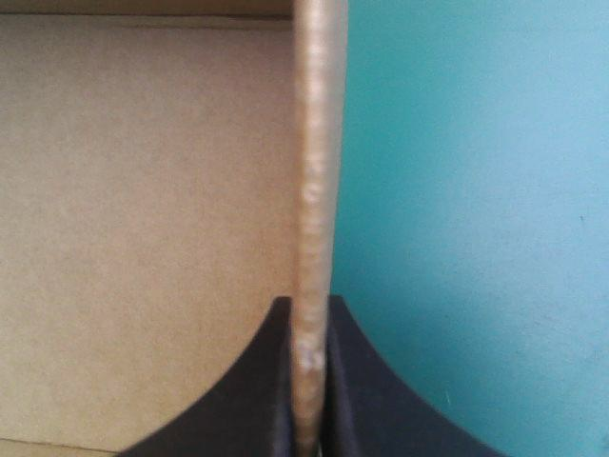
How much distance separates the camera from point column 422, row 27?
approximately 44.9 cm
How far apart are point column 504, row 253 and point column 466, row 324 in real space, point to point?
approximately 6.0 cm
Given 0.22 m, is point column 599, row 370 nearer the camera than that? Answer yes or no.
no
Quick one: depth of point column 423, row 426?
approximately 6.7 cm
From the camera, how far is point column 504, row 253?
approximately 35.2 cm
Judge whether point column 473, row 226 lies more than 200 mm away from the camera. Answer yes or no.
yes
